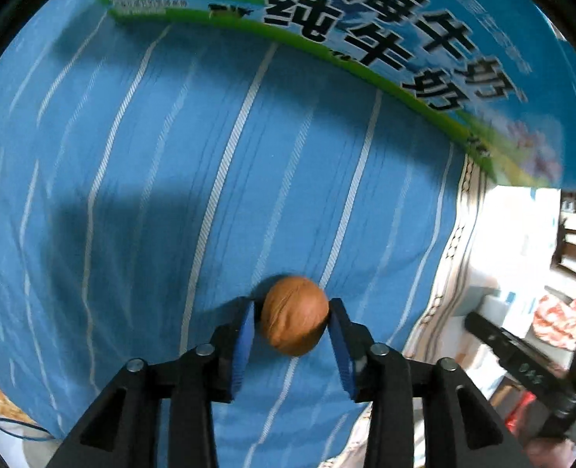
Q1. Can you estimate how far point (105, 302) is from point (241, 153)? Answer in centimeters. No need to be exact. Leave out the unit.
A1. 11

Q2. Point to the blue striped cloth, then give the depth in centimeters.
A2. (172, 173), 10 cm

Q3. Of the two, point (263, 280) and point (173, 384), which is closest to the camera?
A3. point (173, 384)

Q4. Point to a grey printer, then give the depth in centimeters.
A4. Not in frame

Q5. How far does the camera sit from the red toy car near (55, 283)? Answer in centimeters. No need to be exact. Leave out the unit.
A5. Not in the image

